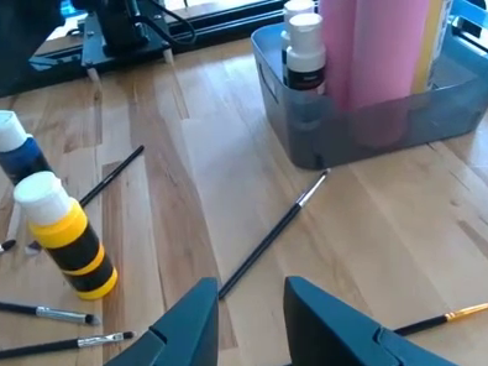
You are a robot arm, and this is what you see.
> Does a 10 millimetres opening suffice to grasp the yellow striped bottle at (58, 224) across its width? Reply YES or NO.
NO
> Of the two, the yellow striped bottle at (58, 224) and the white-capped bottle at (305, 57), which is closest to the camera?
the yellow striped bottle
